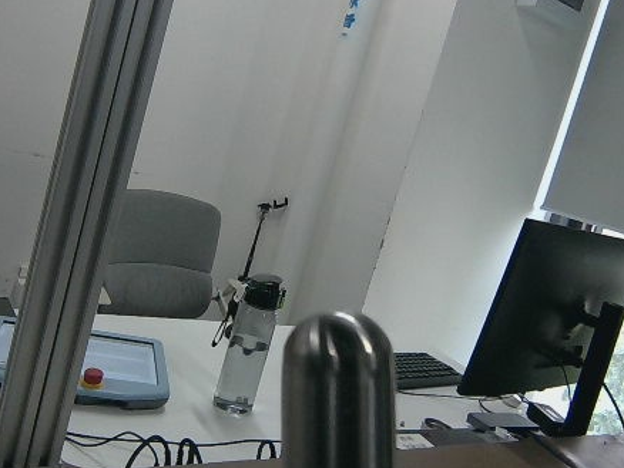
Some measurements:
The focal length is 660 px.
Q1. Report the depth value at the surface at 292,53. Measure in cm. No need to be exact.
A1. 284 cm

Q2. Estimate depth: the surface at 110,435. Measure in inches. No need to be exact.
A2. 37 in

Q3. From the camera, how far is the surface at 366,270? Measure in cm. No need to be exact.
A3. 254 cm

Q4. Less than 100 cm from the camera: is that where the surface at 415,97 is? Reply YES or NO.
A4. NO

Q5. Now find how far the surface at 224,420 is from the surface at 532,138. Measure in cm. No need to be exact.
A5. 214 cm

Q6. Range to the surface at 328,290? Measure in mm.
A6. 2680 mm

